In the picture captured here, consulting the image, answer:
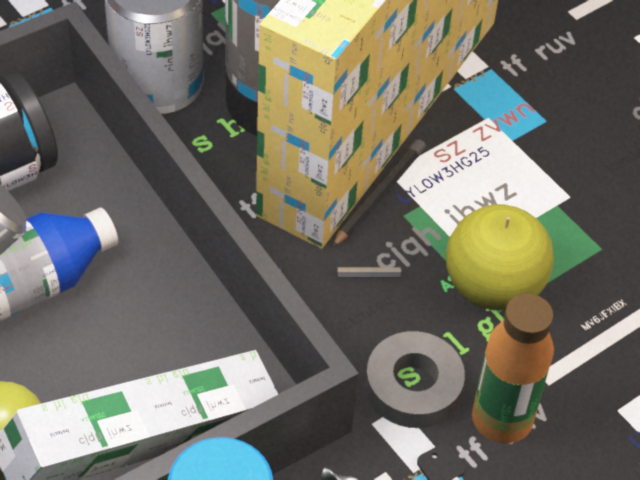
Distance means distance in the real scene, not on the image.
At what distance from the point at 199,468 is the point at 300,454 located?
18.5cm

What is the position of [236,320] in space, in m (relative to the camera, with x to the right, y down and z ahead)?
(-0.060, 0.058, 1.161)

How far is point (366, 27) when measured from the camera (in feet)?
3.511

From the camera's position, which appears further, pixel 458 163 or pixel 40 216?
pixel 458 163

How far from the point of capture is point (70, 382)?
1123 millimetres

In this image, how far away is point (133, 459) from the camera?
103.3cm

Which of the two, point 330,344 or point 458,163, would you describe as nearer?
point 330,344

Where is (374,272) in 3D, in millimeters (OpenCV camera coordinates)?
(40, 24, 1188)

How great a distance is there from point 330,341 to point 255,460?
6.46 inches

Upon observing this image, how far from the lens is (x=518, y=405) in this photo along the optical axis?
42.20 inches

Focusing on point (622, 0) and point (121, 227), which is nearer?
point (121, 227)

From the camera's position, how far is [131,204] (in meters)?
1.221

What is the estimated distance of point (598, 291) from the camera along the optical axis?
3.918 ft

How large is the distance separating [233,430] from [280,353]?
0.120m

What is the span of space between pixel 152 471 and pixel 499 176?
404mm

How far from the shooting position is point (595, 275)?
120.3 centimetres

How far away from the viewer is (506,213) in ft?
3.759

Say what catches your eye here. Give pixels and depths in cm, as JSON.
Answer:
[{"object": "bottle", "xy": [51, 257], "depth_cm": 112.5}, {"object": "pencil", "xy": [380, 191], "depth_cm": 123.1}]
